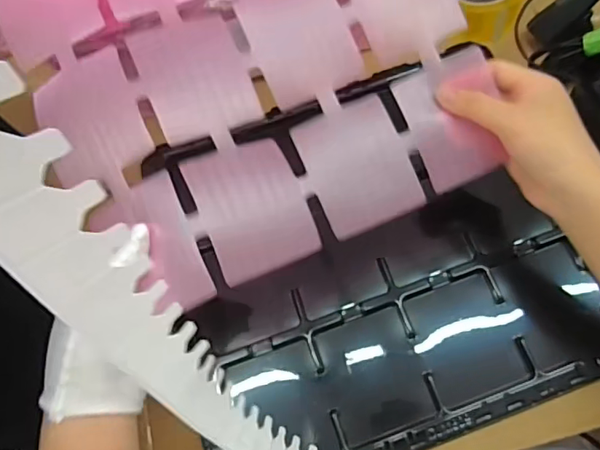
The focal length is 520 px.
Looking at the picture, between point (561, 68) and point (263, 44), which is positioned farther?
point (561, 68)

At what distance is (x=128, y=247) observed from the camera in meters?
0.343

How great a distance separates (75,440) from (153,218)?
148mm

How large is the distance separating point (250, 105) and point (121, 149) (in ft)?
0.307

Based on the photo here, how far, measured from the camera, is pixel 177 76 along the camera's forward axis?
0.374 m

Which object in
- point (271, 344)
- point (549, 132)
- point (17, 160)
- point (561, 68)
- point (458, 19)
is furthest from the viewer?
point (561, 68)

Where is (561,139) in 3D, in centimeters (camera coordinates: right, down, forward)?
(17.5, -5.7, 33.2)

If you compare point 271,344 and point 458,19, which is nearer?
point 458,19

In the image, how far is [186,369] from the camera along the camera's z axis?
0.238 metres

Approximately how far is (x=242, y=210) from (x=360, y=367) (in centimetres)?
17.6

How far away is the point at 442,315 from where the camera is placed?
44.4 centimetres

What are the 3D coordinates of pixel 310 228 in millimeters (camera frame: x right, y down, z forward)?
(9, 2, 372)

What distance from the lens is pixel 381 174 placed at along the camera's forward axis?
0.376 metres

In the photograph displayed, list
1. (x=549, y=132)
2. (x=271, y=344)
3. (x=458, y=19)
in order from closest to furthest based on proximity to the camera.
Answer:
(x=549, y=132) < (x=458, y=19) < (x=271, y=344)

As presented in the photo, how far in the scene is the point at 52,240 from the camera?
0.145m

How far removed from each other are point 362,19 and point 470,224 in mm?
273

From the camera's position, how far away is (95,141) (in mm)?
368

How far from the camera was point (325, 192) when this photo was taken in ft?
1.233

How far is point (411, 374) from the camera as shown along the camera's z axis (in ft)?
1.411

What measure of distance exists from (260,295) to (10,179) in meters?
0.485

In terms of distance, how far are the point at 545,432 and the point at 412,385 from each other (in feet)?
0.413

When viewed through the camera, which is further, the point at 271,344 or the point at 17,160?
the point at 271,344

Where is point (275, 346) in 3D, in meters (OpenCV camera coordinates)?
(-0.019, 0.103, 0.454)
